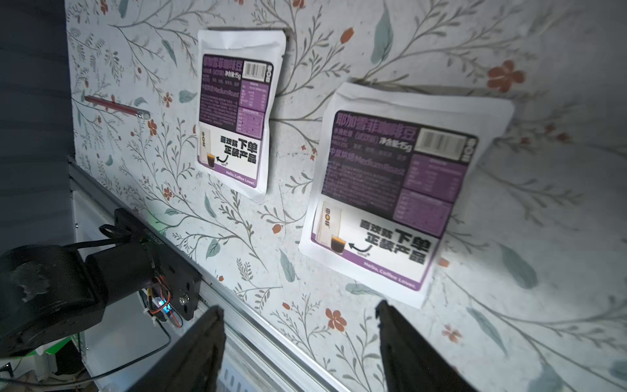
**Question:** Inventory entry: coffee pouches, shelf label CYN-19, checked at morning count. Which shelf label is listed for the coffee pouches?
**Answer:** The coffee pouches are listed under shelf label CYN-19.

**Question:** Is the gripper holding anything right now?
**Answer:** No, nothing

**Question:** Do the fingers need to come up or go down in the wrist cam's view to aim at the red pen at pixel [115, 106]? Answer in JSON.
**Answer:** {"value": "up"}

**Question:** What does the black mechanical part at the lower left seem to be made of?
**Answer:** Probably plastic

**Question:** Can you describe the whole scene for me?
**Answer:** Two white and purple packets with printed labels lie on a surface covered in a floral pattern, with a thin reddish stick-like item off to the left. A black robotic part with exposed wires sits at the lower left, and two dark gripper fingers reach in from the bottom edge.

